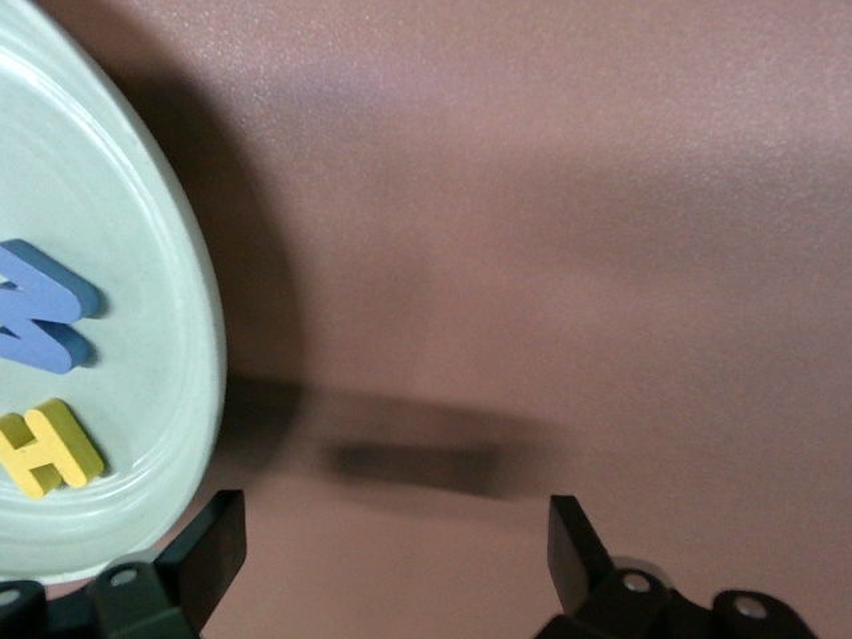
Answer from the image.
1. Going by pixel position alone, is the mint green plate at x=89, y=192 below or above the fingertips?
above
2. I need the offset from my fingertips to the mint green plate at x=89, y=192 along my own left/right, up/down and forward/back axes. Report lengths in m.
left 0.088 / up 0.102 / back 0.008
